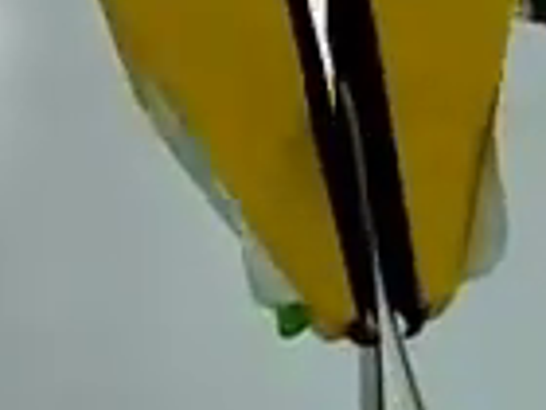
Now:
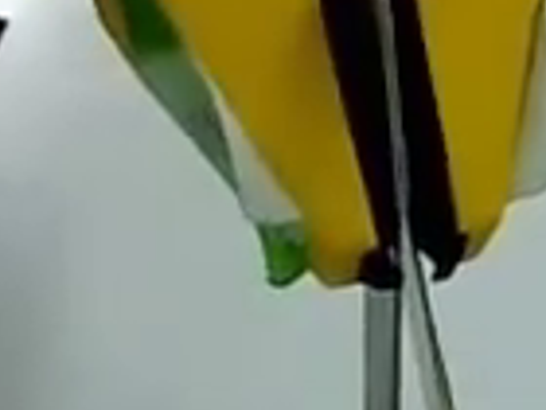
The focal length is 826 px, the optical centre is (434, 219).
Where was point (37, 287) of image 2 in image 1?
out of view
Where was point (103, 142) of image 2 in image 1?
out of view
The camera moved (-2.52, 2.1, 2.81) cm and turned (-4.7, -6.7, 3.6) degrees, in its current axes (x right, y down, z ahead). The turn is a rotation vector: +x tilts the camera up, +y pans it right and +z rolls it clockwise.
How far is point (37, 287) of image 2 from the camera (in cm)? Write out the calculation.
In image 1: out of view, so can't triangulate
Depth ~ 25.4 cm
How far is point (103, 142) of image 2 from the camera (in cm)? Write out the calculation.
In image 1: out of view, so can't triangulate
Depth ~ 32.3 cm
